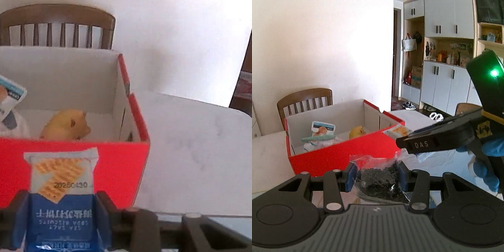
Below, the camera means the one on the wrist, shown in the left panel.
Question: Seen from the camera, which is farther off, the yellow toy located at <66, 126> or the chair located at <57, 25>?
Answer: chair

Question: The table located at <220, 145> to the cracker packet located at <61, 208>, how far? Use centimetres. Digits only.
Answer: 36.6

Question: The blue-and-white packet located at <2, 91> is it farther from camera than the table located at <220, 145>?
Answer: No.

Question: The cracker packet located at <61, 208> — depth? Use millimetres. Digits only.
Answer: 137

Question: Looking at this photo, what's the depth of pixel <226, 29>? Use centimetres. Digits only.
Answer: 111.4

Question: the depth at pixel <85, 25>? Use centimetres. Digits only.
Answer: 103.3

